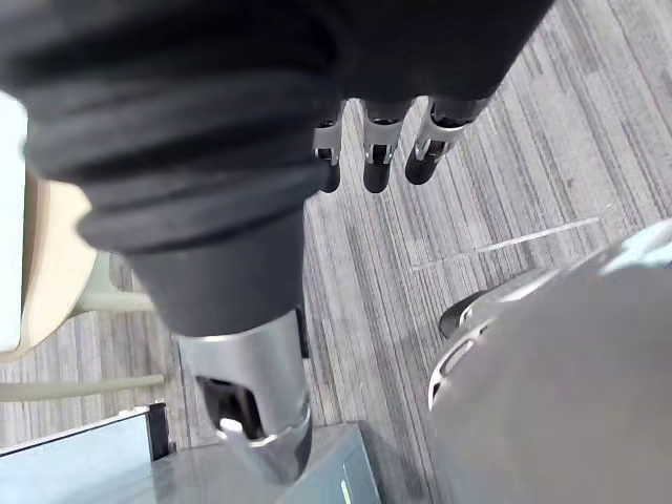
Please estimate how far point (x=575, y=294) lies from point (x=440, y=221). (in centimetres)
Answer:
48.1 centimetres.
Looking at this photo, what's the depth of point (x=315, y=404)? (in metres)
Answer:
0.660 metres.
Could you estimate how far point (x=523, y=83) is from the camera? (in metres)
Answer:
0.588 metres.
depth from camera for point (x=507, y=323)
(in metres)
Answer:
0.115 metres.
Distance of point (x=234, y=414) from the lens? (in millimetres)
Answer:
64 millimetres.
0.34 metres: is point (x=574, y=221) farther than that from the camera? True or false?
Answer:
True.
